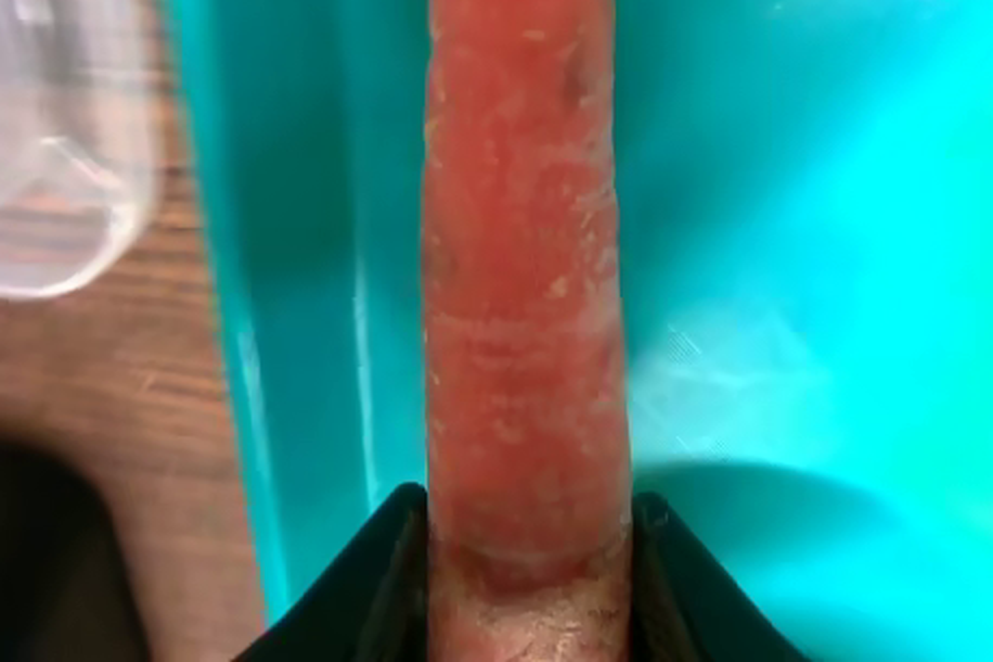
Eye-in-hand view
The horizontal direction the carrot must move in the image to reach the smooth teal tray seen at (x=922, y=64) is right.
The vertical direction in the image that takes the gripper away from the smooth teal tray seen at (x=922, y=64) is down.
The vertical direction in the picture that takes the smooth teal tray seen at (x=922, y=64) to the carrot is down.
